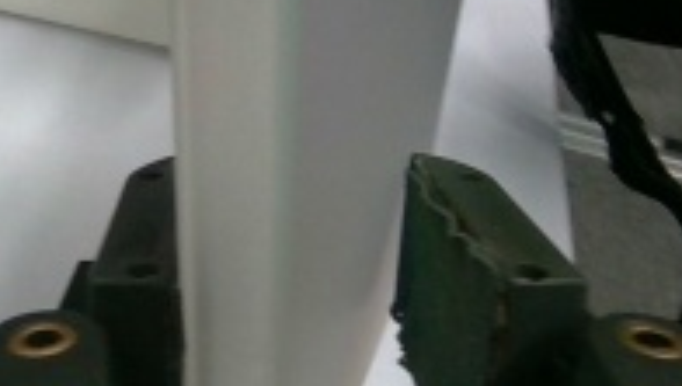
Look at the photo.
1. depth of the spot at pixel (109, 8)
About 0.324 meters
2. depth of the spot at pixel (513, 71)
About 0.389 meters
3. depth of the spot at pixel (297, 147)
About 0.071 meters
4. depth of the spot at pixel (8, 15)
About 0.337 meters
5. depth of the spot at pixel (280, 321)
About 0.077 meters
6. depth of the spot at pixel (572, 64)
About 0.363 meters
